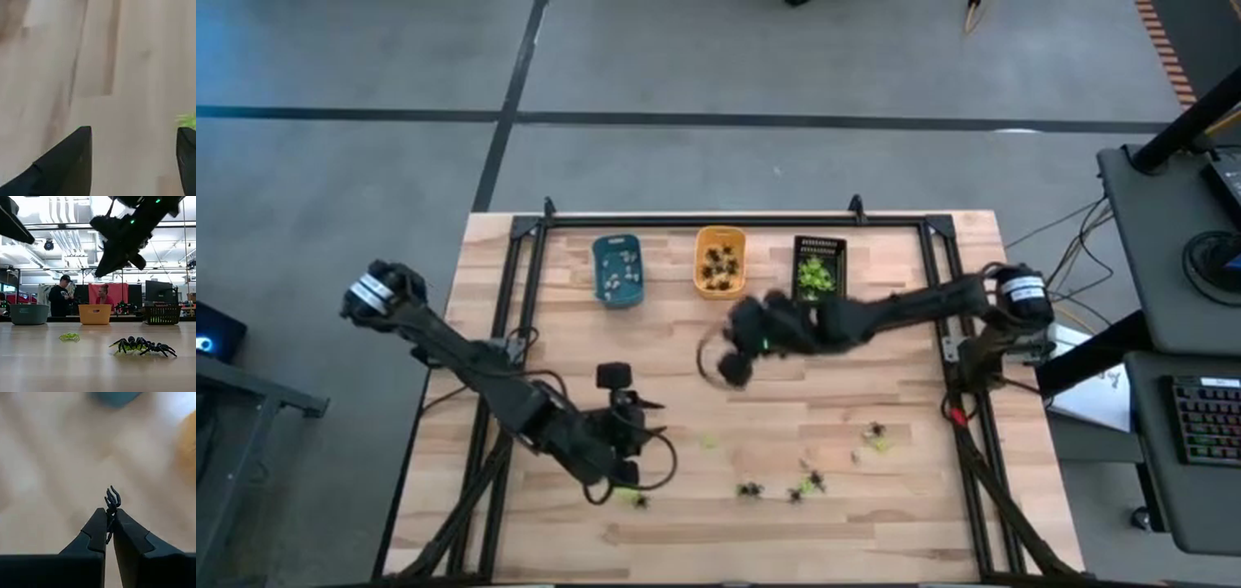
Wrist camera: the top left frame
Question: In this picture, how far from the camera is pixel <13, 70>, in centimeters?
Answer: approx. 35.6 cm

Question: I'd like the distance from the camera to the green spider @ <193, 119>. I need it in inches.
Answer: approx. 9.9 in

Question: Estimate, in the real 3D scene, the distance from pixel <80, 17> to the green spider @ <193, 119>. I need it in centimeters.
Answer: approx. 19.0 cm

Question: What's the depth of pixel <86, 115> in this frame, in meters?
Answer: approx. 0.292 m

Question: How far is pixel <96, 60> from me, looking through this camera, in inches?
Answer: approx. 12.6 in

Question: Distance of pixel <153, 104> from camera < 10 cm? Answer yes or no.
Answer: no

